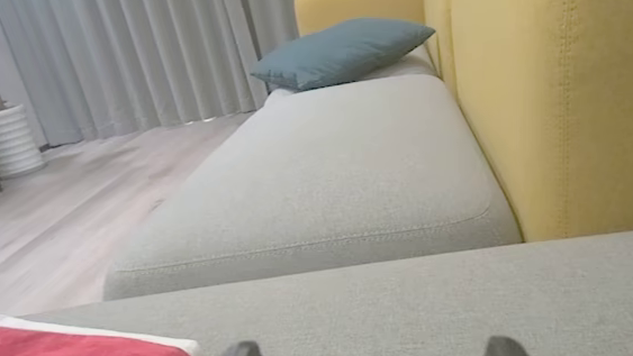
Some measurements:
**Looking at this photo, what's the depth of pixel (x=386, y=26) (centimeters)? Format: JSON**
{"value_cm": 190.4}

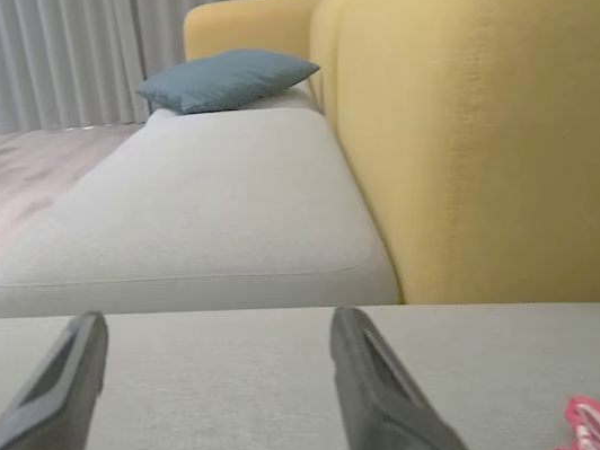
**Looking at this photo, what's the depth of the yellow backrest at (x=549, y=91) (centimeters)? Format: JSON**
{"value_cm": 54.7}

